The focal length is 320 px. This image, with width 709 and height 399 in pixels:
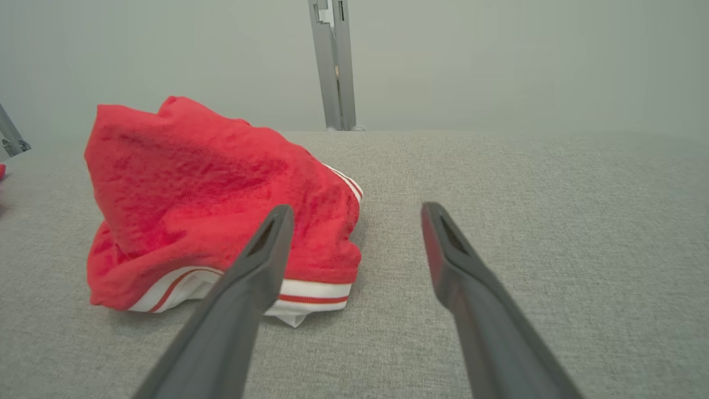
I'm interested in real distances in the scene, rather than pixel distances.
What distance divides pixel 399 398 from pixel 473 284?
0.12 meters

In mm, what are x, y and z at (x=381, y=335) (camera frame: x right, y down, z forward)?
(16, 80, 195)

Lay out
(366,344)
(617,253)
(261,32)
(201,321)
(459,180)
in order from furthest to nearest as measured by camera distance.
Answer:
(261,32) → (459,180) → (617,253) → (366,344) → (201,321)

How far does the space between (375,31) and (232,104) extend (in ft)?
1.24

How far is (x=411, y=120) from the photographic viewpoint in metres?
0.74

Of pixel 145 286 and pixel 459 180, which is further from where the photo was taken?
pixel 459 180

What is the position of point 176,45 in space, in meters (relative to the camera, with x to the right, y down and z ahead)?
(-0.403, -0.348, 0.702)

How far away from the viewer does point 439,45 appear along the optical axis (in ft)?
2.07

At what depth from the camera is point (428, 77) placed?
2.209ft

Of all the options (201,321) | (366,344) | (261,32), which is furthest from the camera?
(261,32)

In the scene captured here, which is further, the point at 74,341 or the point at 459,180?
the point at 459,180

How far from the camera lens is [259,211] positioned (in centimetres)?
19.8

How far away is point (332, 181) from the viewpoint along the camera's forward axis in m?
0.23

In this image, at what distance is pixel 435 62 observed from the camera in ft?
2.14

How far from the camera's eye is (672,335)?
0.18 meters

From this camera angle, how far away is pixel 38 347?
205mm

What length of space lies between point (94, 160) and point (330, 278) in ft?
0.55

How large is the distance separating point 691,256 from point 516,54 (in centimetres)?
51.2

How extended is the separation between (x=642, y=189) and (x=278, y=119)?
2.237ft

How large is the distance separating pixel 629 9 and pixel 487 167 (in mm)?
506

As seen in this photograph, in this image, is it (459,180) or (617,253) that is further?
(459,180)

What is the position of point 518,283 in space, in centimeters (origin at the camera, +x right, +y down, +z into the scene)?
(10.8, 5.5, 21.7)

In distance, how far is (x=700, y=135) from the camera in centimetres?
64.4
